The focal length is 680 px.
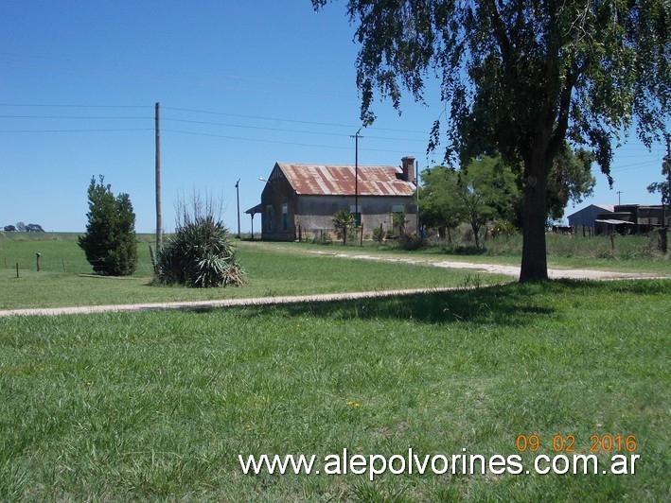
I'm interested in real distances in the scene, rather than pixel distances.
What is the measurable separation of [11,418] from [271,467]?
235 cm

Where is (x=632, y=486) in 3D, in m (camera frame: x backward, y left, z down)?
(-4.23, -1.84, 1.46)

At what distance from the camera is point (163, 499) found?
418 cm

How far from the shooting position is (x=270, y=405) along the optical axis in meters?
5.88

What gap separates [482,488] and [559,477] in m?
0.54

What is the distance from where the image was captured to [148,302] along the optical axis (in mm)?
17481

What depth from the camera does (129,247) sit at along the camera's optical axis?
31.5 metres

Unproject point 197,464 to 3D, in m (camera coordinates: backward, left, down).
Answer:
(-4.61, 0.93, 1.44)

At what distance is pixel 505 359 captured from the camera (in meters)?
7.60

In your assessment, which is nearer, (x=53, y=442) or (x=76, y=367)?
(x=53, y=442)

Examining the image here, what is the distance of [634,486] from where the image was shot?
13.9 feet

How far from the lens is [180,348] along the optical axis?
856 centimetres

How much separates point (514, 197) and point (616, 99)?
3313cm

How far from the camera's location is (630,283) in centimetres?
1549

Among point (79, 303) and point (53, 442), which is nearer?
point (53, 442)

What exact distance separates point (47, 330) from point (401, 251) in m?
38.6

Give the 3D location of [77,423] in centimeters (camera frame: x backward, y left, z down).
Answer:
(-540, 205, 136)

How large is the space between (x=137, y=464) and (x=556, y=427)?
3118 millimetres

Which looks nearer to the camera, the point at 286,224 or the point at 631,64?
the point at 631,64

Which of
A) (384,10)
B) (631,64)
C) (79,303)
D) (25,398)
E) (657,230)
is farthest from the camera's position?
(657,230)

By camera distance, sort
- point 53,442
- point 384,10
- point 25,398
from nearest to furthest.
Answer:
point 53,442, point 25,398, point 384,10

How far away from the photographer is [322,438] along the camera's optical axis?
16.7 feet

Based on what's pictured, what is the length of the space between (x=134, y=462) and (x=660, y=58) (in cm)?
1226
